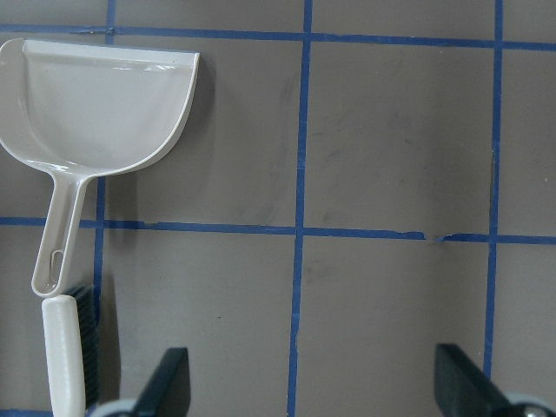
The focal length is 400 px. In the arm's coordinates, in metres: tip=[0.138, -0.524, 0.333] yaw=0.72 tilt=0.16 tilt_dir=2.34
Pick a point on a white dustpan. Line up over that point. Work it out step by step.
White dustpan: at (100, 109)
Going straight down, the gripper lands at: (293, 273)
Error right in the picture ≈ -0.230 m
Error up in the picture ≈ 0.203 m
Picture right, in the arm's axes = (cos(yaw), sin(yaw)) = (cos(0.72), sin(0.72)) = (0.752, 0.659)
Picture up, in the arm's axes = (-sin(yaw), cos(yaw)) = (-0.659, 0.752)
Move = error right × picture right + error up × picture up = -0.230 × (0.752, 0.659) + 0.203 × (-0.659, 0.752) = (-0.307, 0.001) m
New position = tip + move = (0.138, -0.524) + (-0.307, 0.001) = (-0.169, -0.523) m
Length of the move = √((-0.307)² + 0.001²) = 0.307 m
Lined up before the move (within 0.02 m)? 0.307 ≥ 0.02, so no
